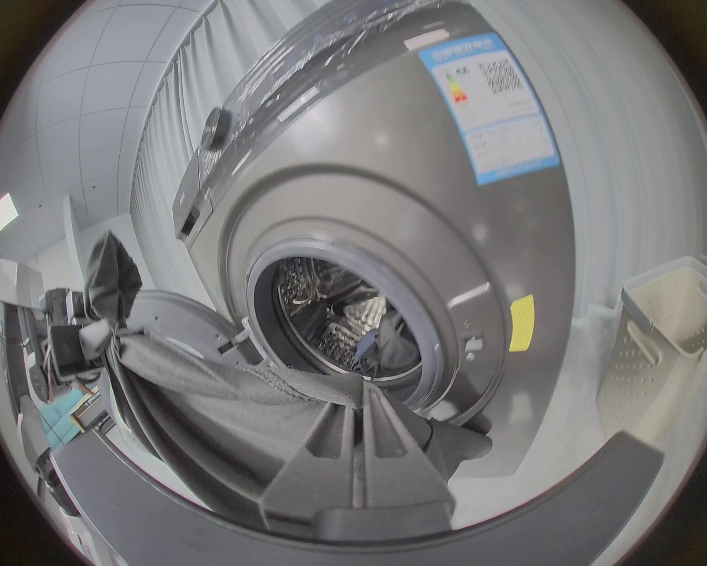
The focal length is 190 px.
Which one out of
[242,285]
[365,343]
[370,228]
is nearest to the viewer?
[370,228]

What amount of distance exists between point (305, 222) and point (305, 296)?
0.45 meters

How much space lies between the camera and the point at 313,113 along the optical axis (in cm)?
13.1

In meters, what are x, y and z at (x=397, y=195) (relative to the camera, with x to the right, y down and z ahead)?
(0.035, -0.069, 0.143)

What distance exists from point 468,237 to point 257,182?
21.9 centimetres

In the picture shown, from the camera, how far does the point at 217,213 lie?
24.0 centimetres

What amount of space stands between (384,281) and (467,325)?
0.09 metres

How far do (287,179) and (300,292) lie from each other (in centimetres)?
46.6

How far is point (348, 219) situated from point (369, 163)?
55 millimetres

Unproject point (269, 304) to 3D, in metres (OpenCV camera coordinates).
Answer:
(-0.160, 0.042, 0.343)

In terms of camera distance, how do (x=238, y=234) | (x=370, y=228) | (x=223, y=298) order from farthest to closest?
(x=223, y=298) > (x=238, y=234) > (x=370, y=228)

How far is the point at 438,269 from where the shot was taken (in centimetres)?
15.7

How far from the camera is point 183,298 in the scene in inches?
11.50

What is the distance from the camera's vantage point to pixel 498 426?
187mm

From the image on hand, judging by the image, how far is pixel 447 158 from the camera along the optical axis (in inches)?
4.42

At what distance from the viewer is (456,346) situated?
0.18 m

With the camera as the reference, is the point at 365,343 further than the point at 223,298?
Yes

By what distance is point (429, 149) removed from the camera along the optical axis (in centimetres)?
11.4

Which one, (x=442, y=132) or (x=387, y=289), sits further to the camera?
(x=387, y=289)

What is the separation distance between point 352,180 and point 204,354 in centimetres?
39.6

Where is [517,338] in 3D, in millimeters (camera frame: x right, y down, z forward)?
(150, 51, 138)

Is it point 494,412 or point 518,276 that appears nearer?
point 518,276

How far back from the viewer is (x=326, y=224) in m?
0.19
